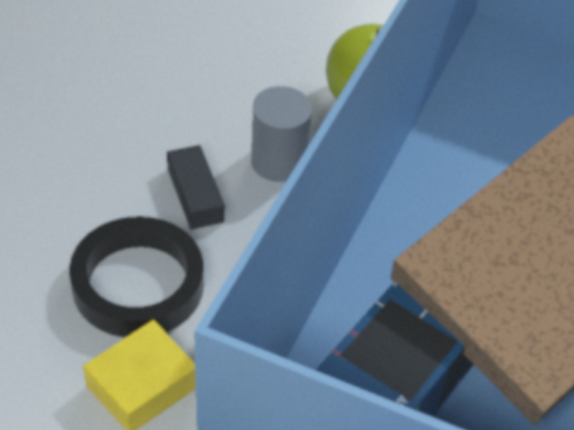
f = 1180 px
From where the picture was taken, point (366, 418) is about 653 millimetres away.
The box at (140, 376) lies at roughly 863 millimetres from the camera.
Between point (487, 372) and point (153, 188), the one more in the foreground is point (487, 372).
The camera is separated from point (454, 44) by 1132 millimetres.
The z-distance from the camera to point (375, 295) is 953 millimetres.
Ranking point (105, 283) and point (402, 388) by depth, the farther comes out as point (105, 283).
